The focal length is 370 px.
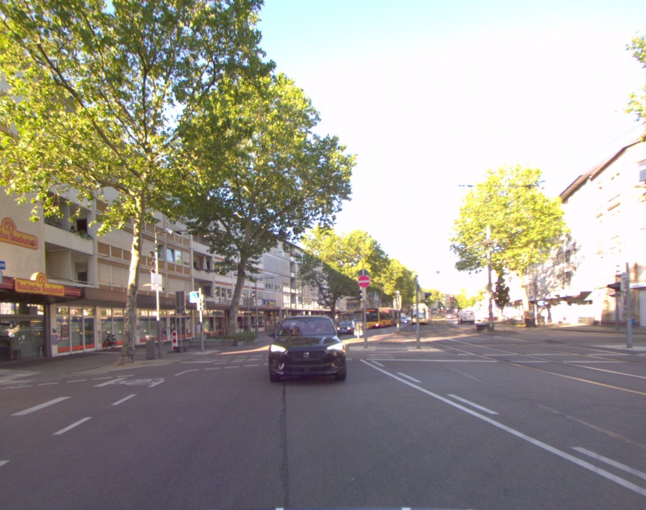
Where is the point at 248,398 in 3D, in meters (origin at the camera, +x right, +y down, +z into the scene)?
(-1.64, 3.05, 7.50)

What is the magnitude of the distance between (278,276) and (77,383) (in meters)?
49.2

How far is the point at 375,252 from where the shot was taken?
209ft

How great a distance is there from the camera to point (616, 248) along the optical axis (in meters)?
37.4

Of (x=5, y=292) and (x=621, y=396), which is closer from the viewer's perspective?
(x=621, y=396)

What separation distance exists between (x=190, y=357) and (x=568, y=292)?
44.0 m

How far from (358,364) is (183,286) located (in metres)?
26.2

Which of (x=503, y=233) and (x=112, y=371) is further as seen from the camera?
(x=503, y=233)

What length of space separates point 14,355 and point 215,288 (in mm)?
24365

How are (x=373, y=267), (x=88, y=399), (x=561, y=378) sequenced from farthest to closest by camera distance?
(x=373, y=267)
(x=561, y=378)
(x=88, y=399)

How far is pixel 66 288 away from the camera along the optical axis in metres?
16.2

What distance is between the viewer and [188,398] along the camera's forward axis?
24.3 ft

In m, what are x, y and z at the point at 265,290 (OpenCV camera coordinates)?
(-8.84, 5.26, 54.02)

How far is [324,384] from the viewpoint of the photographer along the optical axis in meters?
8.94

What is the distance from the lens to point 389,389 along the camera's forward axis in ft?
27.0

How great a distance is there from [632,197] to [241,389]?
38406 millimetres

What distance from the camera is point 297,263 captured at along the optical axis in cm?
6823

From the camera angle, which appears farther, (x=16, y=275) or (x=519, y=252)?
(x=519, y=252)

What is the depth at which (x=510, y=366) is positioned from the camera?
40.0ft

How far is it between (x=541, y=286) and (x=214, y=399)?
6555 cm

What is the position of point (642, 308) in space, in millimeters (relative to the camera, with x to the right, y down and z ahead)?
(25446, 4662, 33274)

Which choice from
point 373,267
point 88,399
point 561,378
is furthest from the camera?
point 373,267

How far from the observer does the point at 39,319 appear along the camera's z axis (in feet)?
56.0
